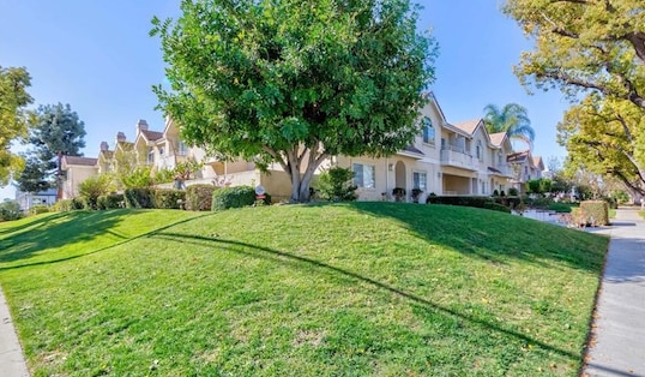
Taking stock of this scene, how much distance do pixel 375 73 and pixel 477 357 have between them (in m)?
9.25

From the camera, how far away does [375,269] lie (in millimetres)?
6706

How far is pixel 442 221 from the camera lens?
10.8 m

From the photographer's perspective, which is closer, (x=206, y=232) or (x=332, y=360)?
(x=332, y=360)

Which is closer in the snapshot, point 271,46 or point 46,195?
point 271,46

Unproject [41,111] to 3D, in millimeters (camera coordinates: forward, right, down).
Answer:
(54920, -41466, -11524)

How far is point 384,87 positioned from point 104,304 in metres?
9.33

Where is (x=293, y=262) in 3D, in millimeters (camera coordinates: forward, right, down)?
(7065, -556, 1413)

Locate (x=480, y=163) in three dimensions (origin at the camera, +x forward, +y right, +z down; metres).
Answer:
(34.07, 15.20, -2.39)

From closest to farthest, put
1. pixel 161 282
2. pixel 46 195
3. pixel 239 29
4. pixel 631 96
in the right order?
pixel 161 282 → pixel 239 29 → pixel 631 96 → pixel 46 195

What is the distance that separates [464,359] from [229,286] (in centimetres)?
375

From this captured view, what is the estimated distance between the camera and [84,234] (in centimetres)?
1490

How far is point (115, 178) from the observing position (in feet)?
92.7

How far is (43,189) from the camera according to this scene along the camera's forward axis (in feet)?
176

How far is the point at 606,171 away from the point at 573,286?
28.2 metres

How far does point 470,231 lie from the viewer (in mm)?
10244

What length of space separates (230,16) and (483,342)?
11616 mm

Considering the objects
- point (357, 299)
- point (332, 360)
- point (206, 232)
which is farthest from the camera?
point (206, 232)

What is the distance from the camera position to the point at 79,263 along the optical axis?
9592 mm

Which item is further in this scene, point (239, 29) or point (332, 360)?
point (239, 29)

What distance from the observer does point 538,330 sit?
4.94m

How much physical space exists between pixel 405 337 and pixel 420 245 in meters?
3.90

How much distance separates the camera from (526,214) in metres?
26.3
